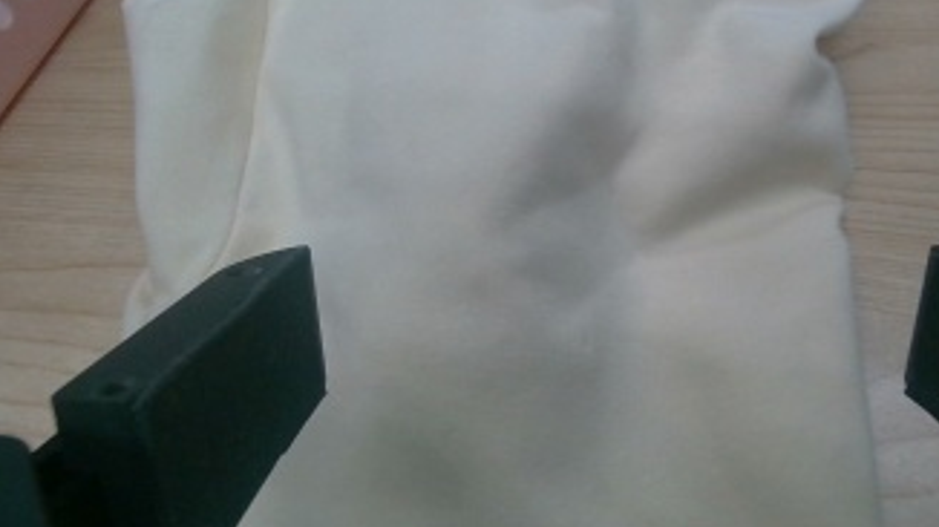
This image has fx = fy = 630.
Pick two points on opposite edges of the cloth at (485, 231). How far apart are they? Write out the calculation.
Physical size ≈ 18.0 cm
Endpoints: (144, 236), (838, 227)
Apparent size = √((838 − 144)² + (236 − 227)²) = 694 px
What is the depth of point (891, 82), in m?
0.194
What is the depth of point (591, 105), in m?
0.149
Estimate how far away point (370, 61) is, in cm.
15.5
